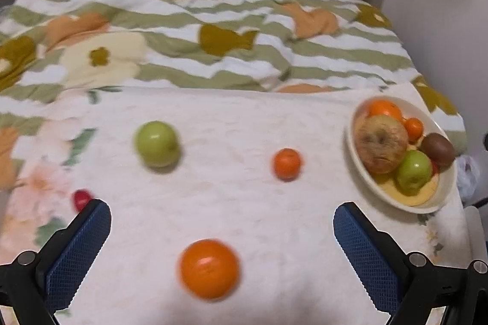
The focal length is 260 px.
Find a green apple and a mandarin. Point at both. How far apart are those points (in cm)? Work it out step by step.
Green apple: pixel (157, 144), depth ≈ 28.6 cm
Mandarin: pixel (286, 163), depth ≈ 29.4 cm
Offset in the image plane ≈ 14.7 cm
Depth offset = 29.4 - 28.6 = 0.8 cm
Distance = sqrt(offset in the image plane^2 + depth offset^2) = sqrt(14.7^2 + 0.8^2) = 14.7 cm
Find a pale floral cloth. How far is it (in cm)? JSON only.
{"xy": [224, 322], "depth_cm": 20.8}
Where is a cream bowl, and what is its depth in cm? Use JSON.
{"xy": [444, 195], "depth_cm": 25.9}
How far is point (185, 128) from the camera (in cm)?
35.4
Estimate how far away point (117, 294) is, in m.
0.220
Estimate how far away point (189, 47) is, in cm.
73.5
